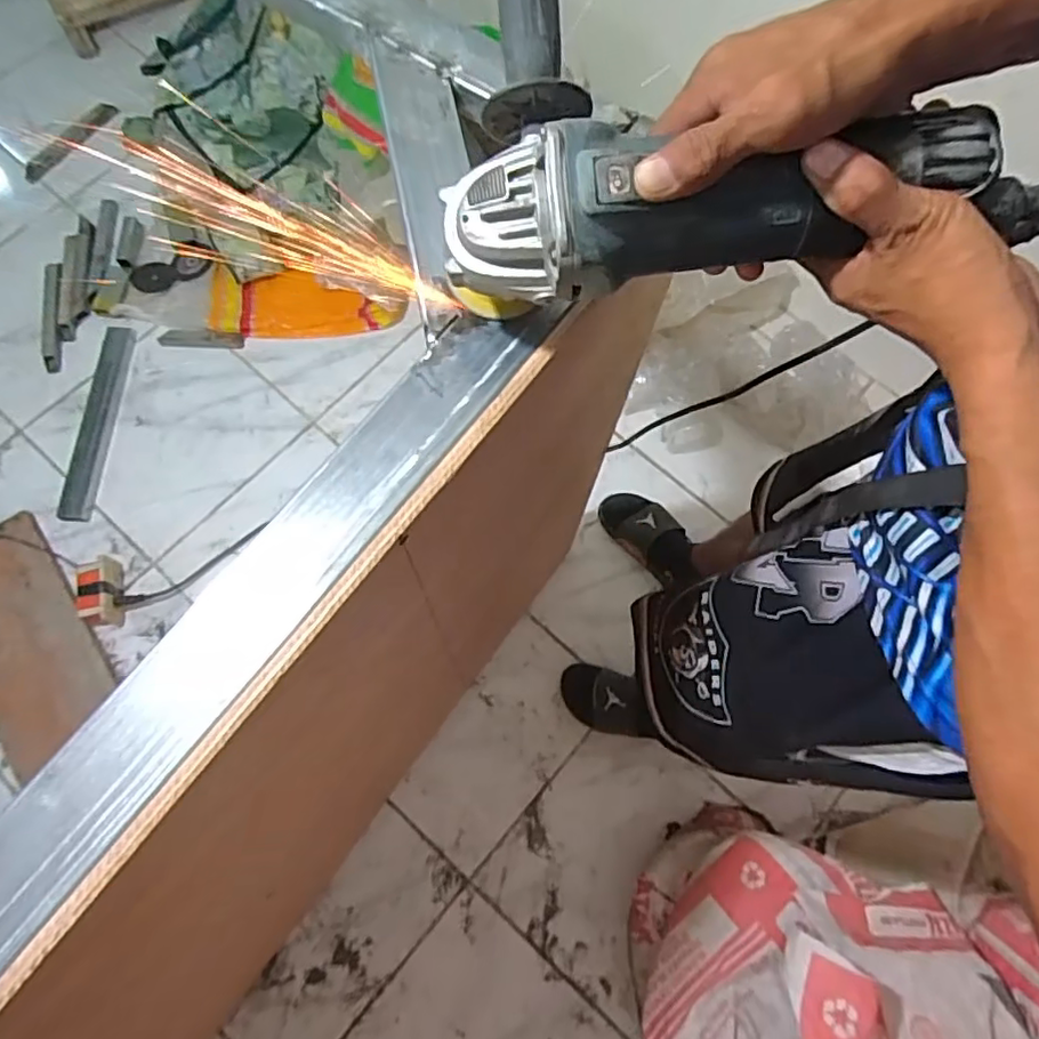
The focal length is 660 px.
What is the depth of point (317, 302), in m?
1.29
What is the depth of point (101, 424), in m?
1.24
